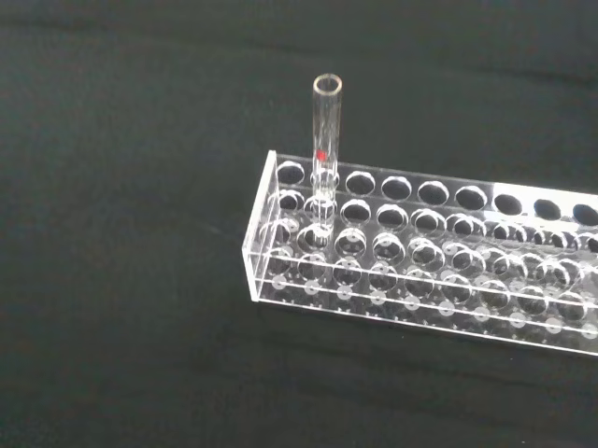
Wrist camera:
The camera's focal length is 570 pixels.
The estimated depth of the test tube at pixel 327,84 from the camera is 319 millimeters.
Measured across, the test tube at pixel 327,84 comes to 15 millimeters.
